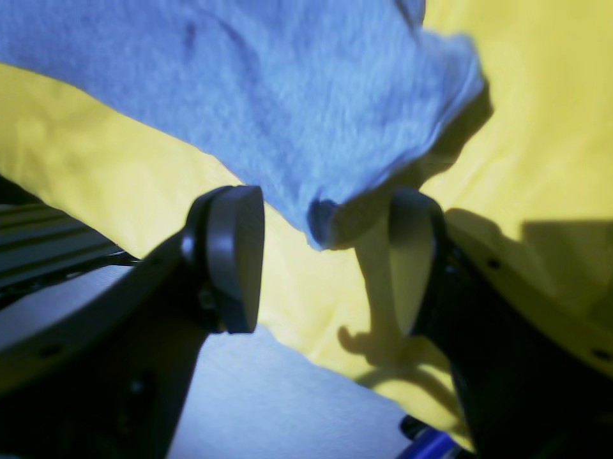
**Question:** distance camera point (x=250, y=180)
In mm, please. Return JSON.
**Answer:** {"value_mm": 201}

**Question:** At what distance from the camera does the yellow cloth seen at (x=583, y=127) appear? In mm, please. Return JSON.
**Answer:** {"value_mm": 148}

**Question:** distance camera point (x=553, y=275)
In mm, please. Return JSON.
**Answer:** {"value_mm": 168}

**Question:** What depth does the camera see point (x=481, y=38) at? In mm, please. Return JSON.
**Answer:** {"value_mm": 154}

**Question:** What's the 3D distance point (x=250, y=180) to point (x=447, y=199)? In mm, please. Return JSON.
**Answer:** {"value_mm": 108}

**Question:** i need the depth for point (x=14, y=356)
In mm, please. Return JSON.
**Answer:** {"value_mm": 54}

